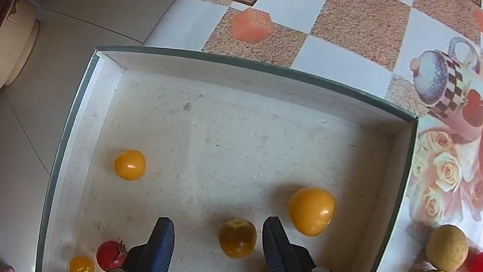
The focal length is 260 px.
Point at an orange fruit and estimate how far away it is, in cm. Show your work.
Location: (312, 207)
Edge pixels: (294, 226), (328, 192)
Size in the image = √((328 - 294)² + (226 - 192)²) = 48 px
Physical size ≈ 2.3 cm
Depth = focal length × physical size / size in the image = 260 × 2.3 / 48 = 12.5 cm
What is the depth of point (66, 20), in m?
1.28
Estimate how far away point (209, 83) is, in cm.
16.6
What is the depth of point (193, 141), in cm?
16.5
